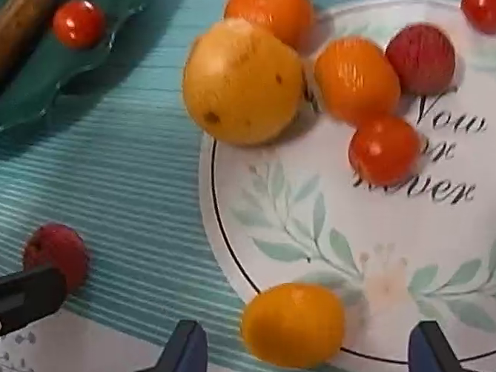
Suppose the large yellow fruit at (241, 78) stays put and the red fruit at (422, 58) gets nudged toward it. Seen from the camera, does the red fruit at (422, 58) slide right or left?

left

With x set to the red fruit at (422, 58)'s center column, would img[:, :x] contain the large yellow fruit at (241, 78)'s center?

yes

